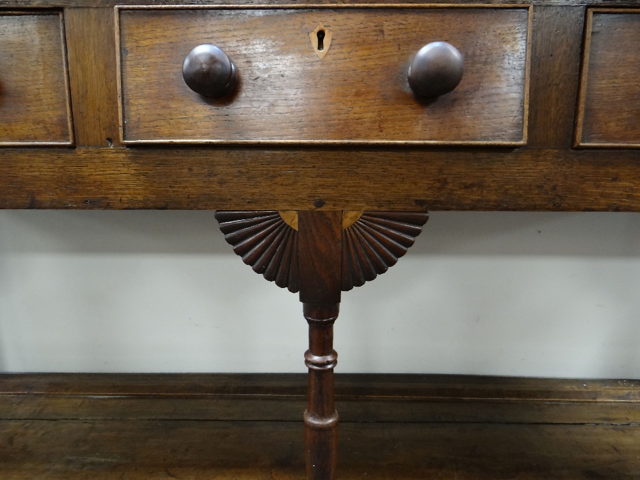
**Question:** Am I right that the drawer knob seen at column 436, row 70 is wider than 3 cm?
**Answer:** yes

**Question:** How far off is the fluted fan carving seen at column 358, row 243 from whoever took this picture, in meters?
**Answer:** around 0.655 m

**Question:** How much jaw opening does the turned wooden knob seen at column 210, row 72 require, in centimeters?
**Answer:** around 4.6 cm

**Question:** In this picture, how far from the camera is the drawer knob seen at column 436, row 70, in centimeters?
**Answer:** around 56.0 cm

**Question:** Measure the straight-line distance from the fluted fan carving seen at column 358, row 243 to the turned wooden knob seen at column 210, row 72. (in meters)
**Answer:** around 0.233 m

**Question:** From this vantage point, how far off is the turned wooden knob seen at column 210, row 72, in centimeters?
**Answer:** around 56.7 cm

